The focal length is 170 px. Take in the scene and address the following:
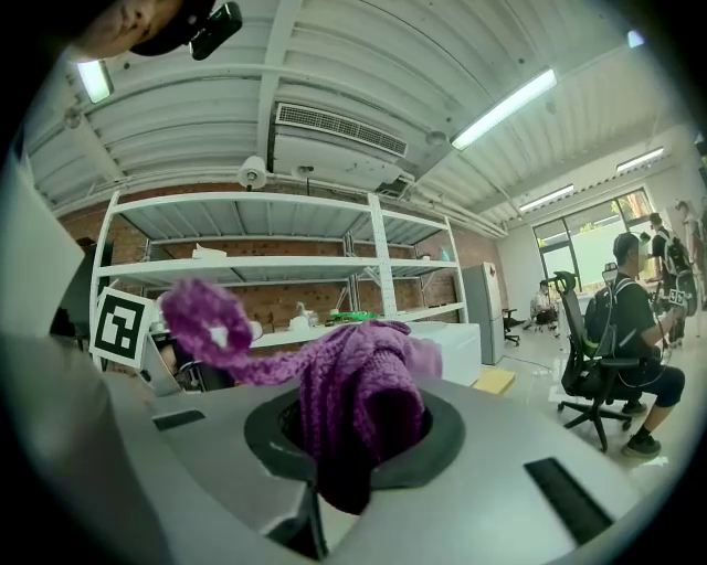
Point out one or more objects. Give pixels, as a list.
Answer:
- bunched purple cloth (331,375)

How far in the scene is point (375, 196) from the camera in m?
1.26

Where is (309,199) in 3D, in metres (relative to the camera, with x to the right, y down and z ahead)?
(-0.304, -0.565, 1.011)

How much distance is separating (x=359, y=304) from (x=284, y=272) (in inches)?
32.12

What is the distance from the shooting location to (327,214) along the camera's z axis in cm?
125.1

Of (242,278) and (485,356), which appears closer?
(242,278)

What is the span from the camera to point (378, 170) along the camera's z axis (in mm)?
1628

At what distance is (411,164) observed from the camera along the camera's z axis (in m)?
1.94

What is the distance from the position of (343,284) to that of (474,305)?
1986 mm

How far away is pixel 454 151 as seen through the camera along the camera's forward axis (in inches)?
56.84

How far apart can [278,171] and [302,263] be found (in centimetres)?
128.5

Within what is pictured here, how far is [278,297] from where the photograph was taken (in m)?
1.45

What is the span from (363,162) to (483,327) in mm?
2652

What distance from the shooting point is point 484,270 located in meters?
2.03

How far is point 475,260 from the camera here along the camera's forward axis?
3.11m

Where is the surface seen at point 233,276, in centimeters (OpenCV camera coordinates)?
(-91.7, -6.0, 108.8)

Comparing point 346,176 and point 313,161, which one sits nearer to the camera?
point 313,161

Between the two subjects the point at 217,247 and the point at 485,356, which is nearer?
the point at 217,247
